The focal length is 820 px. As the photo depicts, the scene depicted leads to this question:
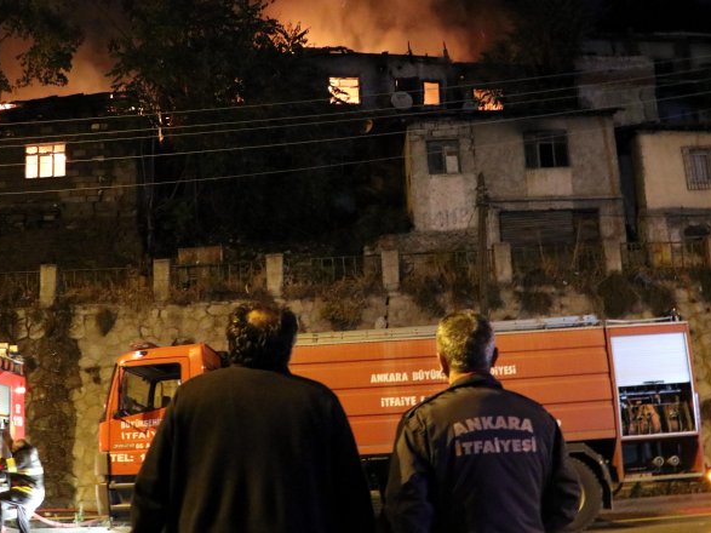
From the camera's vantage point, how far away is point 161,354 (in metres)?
12.8

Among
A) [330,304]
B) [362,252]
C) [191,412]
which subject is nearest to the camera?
[191,412]

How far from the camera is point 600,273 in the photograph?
74.3ft

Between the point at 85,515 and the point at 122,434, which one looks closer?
the point at 122,434

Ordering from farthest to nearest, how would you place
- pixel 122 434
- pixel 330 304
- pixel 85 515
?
1. pixel 330 304
2. pixel 85 515
3. pixel 122 434

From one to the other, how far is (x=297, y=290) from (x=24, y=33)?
51.8 ft

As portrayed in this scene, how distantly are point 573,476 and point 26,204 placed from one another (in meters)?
29.4

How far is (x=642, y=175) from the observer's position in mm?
31395

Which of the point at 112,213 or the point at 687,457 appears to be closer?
the point at 687,457

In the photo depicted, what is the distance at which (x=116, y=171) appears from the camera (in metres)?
29.7

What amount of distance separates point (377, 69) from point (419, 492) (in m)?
36.3

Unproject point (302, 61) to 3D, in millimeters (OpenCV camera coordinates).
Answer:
(-2116, -8165, 32574)

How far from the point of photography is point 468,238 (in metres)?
29.3

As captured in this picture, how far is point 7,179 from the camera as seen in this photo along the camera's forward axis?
30256 mm

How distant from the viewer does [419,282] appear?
2246cm

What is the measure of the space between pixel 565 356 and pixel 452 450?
1028cm

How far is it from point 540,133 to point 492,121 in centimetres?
199

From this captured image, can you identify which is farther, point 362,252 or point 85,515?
point 362,252

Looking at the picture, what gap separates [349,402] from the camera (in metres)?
13.6

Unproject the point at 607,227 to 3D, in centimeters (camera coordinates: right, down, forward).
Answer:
(934, -146, 3029)

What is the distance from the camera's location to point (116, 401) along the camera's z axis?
12770mm

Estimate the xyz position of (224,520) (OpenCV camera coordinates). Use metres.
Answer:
(-0.48, 0.93, 3.02)

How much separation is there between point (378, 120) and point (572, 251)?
12721 mm
